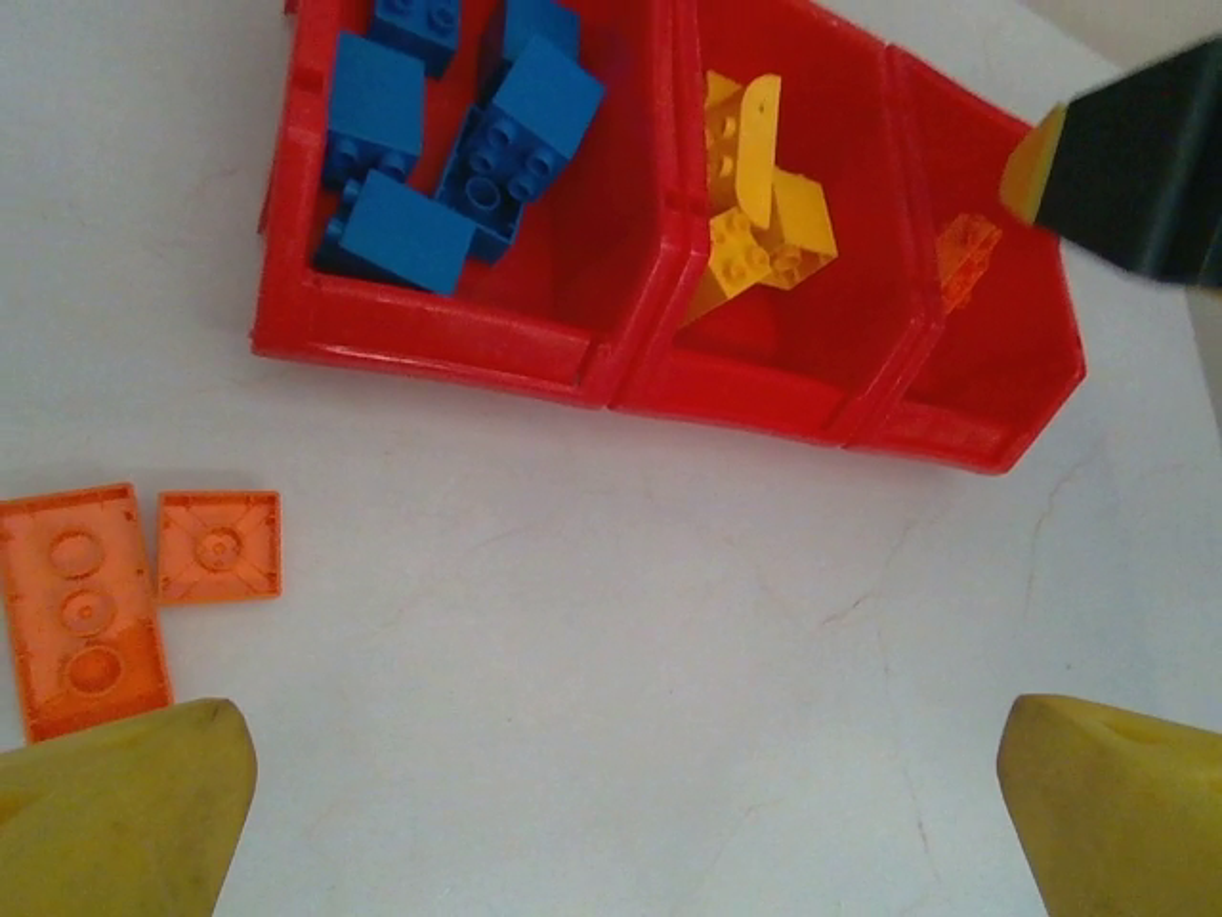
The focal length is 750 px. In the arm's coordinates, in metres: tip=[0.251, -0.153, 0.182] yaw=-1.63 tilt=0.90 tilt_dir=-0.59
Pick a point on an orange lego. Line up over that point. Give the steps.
Orange lego: pixel (218, 535)
Going straight down, the gripper lands at: (332, 710)
Error right in the picture ≈ -0.039 m
Error up in the picture ≈ 0.050 m
Picture right, in the arm's axes = (cos(yaw), sin(yaw)) = (cos(-1.63), sin(-1.63)) = (-0.059, -0.998)
Picture up, in the arm's axes = (-sin(yaw), cos(yaw)) = (0.998, -0.059)
Move = error right · picture right + error up · picture up = -0.039 · (-0.059, -0.998) + 0.050 · (0.998, -0.059) = (0.052, 0.036) m
New position = tip + move = (0.251, -0.153) + (0.052, 0.036) = (0.303, -0.117) m
Length of the move = √(0.052² + 0.036²) = 0.063 m
Lined up before the move (within 0.02 m)? 0.063 ≥ 0.02, so no
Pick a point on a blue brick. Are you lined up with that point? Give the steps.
Blue brick: pixel (375, 113)
Going straight down, the gripper lands at: (332, 710)
Error right in the picture ≈ -0.013 m, ignoring height (the point only appears right of the landing spot because of the viewpoint)
Error up in the picture ≈ 0.187 m
Picture right, in the arm's axes = (cos(yaw), sin(yaw)) = (cos(-1.63), sin(-1.63)) = (-0.059, -0.998)
Picture up, in the arm's axes = (-sin(yaw), cos(yaw)) = (0.998, -0.059)
Move = error right · picture right + error up · picture up = -0.013 · (-0.059, -0.998) + 0.187 · (0.998, -0.059) = (0.187, 0.002) m
New position = tip + move = (0.251, -0.153) + (0.187, 0.002) = (0.438, -0.151) m
Length of the move = √(0.187² + 0.002²) = 0.187 m
Lined up (within 0.02 m)? 0.187 ≥ 0.02, so no
